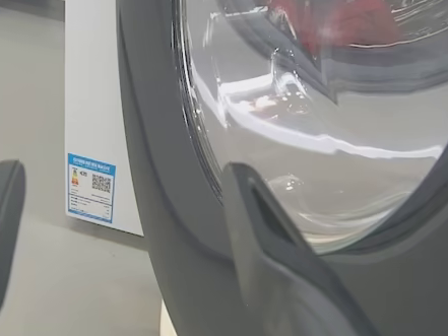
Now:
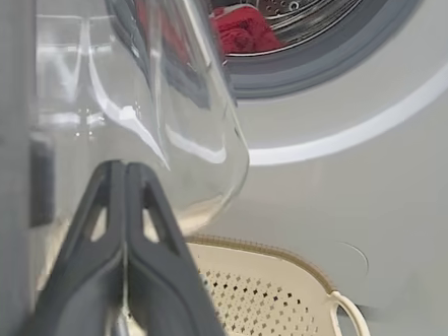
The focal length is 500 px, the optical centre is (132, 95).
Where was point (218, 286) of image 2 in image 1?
hidden
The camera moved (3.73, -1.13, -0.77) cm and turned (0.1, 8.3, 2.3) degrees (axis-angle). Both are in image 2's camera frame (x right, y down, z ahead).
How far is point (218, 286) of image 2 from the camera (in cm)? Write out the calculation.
Match in image 1: hidden, so can't triangulate
Depth by eye ≈ 55.8 cm
